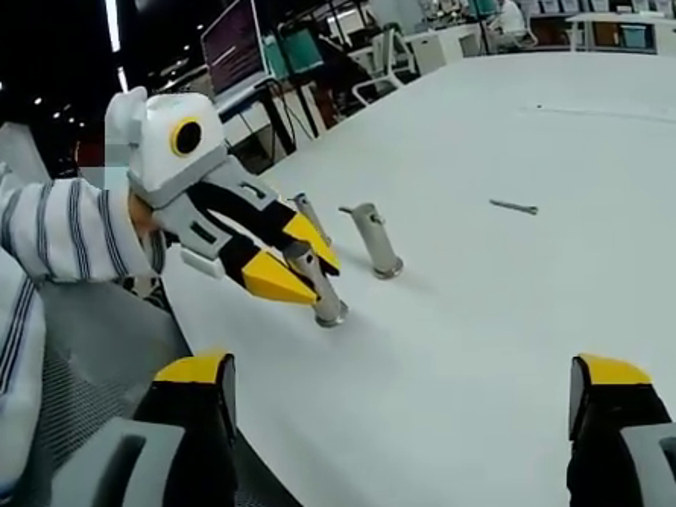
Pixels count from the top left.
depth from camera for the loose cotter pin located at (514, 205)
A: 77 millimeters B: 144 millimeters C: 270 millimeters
C
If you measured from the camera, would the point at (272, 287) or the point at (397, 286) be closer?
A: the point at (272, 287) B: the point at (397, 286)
A
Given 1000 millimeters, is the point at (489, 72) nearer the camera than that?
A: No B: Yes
B
